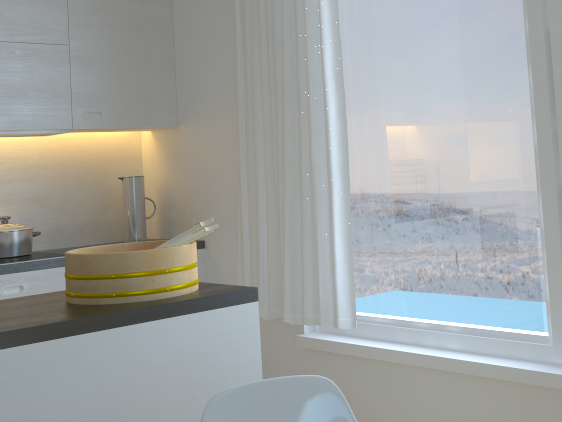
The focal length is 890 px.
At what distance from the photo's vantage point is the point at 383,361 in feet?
12.2

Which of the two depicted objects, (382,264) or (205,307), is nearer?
(205,307)

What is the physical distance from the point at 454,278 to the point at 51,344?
176cm

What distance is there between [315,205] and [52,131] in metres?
1.43

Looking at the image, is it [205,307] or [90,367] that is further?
[205,307]

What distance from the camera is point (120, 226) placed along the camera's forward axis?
16.5ft

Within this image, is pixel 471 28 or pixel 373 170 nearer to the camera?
pixel 471 28

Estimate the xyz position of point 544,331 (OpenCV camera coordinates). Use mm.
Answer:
(945, 432, 3183)

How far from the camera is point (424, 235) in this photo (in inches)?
142

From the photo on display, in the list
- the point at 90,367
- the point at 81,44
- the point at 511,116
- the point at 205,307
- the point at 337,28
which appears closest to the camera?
the point at 90,367

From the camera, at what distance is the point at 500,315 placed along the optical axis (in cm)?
333

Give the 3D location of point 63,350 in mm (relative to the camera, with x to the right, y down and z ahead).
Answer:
(-523, 332, 2254)

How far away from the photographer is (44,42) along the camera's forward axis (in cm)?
432

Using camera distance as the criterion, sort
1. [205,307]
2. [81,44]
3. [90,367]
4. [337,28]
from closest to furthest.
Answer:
[90,367] < [205,307] < [337,28] < [81,44]

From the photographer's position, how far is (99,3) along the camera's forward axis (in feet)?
14.8

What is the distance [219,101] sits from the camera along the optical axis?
14.7ft

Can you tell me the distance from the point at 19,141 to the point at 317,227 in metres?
1.78

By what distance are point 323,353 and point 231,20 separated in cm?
167

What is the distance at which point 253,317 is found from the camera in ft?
8.56

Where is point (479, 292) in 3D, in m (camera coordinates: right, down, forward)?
(0.76, 0.31, 3.40)

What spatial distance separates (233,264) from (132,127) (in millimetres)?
886

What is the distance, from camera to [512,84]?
3.19m

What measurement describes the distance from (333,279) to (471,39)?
3.80 feet
